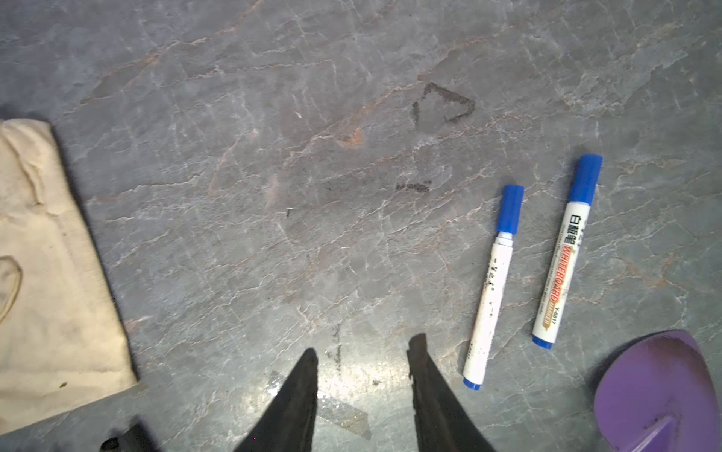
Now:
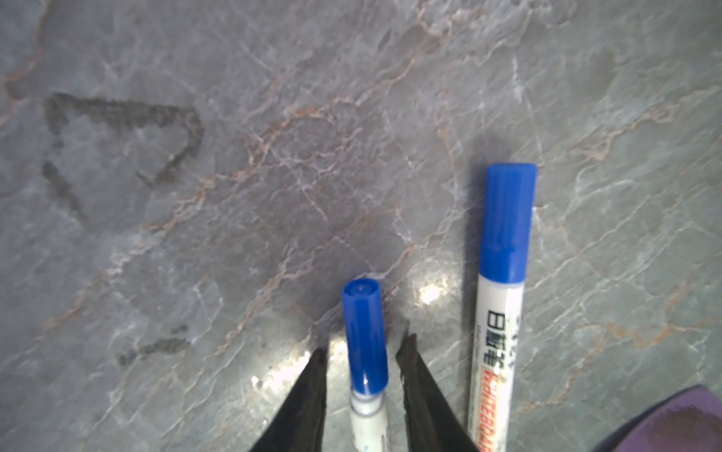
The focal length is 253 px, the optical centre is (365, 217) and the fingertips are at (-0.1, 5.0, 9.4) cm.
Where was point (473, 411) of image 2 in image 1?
[551, 273]
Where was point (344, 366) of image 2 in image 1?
[492, 228]
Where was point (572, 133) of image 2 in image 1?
[618, 158]
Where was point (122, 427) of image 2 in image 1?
[379, 220]
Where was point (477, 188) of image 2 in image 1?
[572, 166]
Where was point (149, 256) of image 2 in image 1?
[432, 147]
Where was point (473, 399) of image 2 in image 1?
[552, 267]
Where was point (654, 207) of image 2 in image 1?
[655, 205]
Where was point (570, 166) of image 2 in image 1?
[615, 171]
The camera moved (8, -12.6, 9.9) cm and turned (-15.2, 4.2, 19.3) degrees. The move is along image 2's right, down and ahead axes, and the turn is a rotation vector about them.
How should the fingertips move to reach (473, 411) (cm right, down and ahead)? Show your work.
Same point in image 1: (551, 273)
Lens distortion: small
Without the rotation = (551, 273) rotated by (15.2, -4.2, -19.3) degrees = (522, 146)
Disparity in y = 146 - 411 = -265 px
Pixels from centre = 146 - 217 = -71 px
Depth = (focal length * move down - pixels from centre * move ahead) / disparity = (253 * (-12.6) - (-71) * 9.9) / (-265) = (-3187.8 - (-702.9)) / (-265) = -2484.9 / (-265) = 9.4 cm
Right of the camera ~ 4.0 cm
Down from the camera ~ 6.7 cm
From the fingertips = (right, down, depth) - fingertips = (4.0, 6.7, 9.4) - (-0.1, 5.0, 9.4) = (4.1, 1.7, 0.0) cm
Between the fingers? maybe
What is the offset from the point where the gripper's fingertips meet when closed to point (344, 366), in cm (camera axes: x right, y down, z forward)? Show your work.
Same point in image 1: (492, 228)
Lens distortion: small
Without the rotation = (492, 228) rotated by (15.2, -4.2, -19.3) degrees = (460, 121)
Disparity in y = 121 - 366 = -245 px
Pixels from centre = 121 - 217 = -96 px
Depth = (focal length * move down - pixels from centre * move ahead) / disparity = (253 * (-12.6) - (-96) * 9.9) / (-245) = (-3187.8 - (-950.4)) / (-245) = -2237.4 / (-245) = 9.1 cm
Right of the camera ~ -0.8 cm
Down from the camera ~ 5.0 cm
From the fingertips = (right, down, depth) - fingertips = (-0.8, 5.0, 9.1) - (-0.1, 5.0, 9.4) = (-0.7, 0.0, -0.3) cm
Between the fingers? yes
